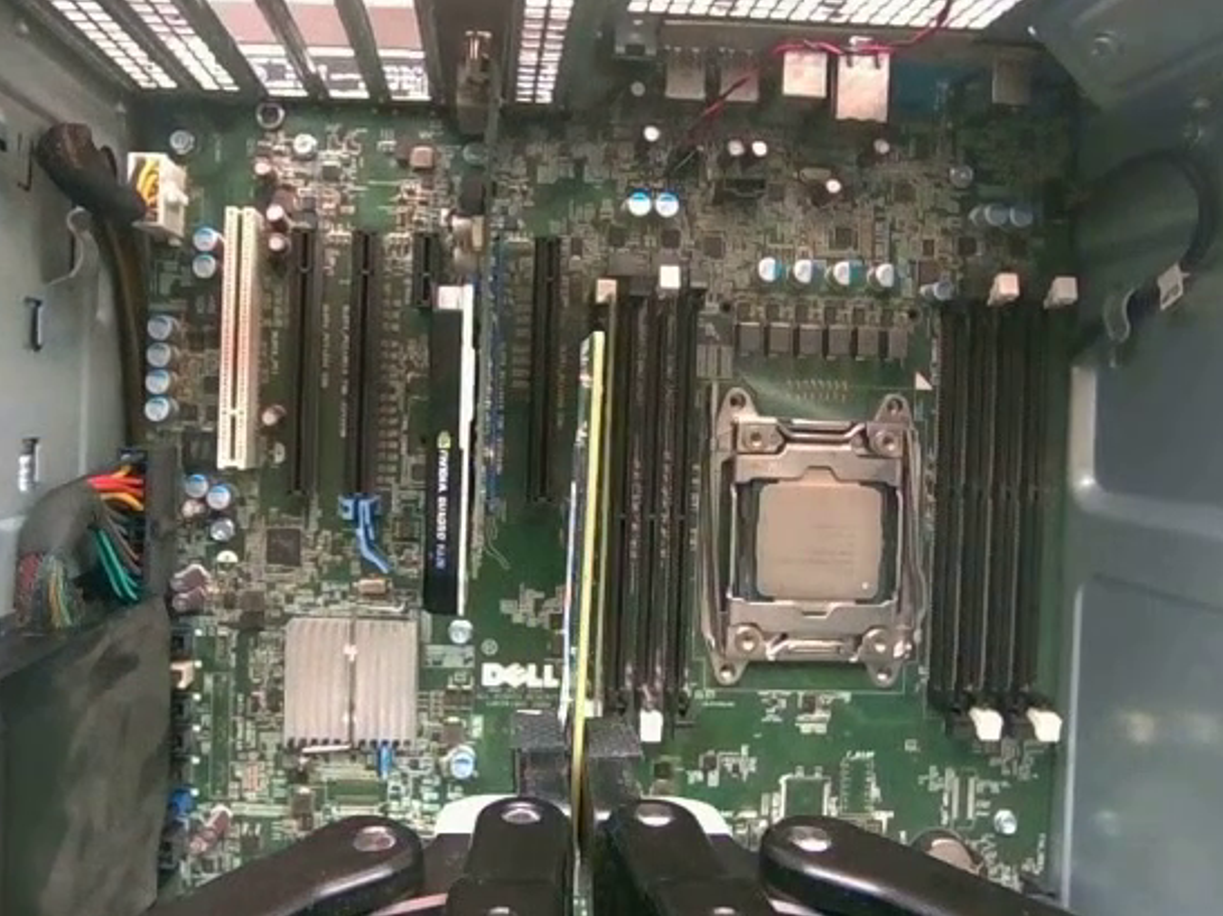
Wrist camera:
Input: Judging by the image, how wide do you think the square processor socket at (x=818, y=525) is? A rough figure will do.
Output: ~4 cm.
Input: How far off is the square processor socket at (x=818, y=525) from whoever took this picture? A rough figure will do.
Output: ~30 cm.
